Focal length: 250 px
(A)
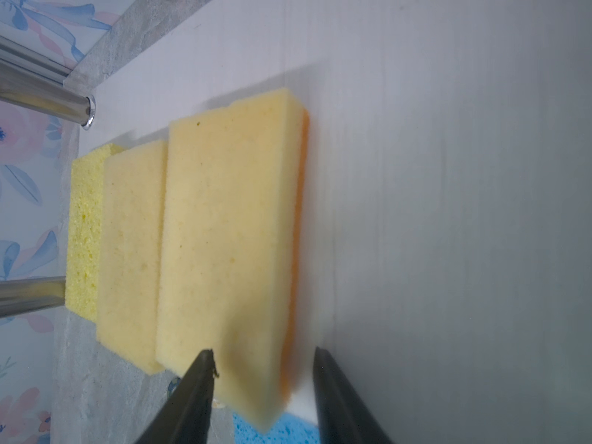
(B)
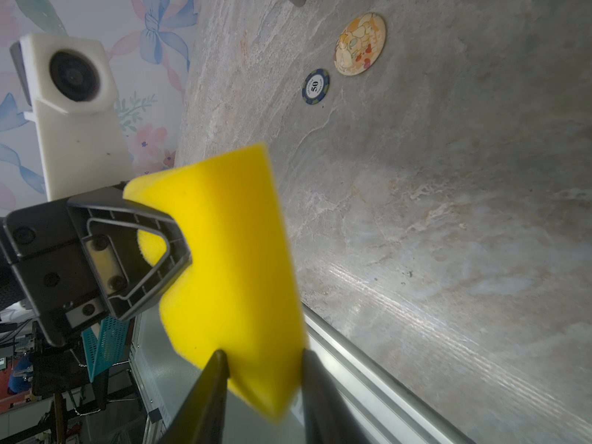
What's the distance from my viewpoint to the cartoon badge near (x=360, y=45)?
28.3 centimeters
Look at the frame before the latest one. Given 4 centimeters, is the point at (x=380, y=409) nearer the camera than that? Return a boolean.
false
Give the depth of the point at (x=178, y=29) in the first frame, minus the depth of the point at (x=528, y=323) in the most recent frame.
-5.5 centimeters
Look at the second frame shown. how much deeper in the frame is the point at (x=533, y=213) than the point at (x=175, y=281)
11.1 centimeters
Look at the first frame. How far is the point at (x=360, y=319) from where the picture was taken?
9.4 centimeters
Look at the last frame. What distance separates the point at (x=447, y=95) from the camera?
24.1 centimeters
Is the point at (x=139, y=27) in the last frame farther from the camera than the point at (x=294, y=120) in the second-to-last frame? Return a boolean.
true
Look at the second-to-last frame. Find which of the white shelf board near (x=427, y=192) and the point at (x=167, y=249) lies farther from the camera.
the point at (x=167, y=249)
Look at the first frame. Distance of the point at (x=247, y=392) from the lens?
8.8 centimeters
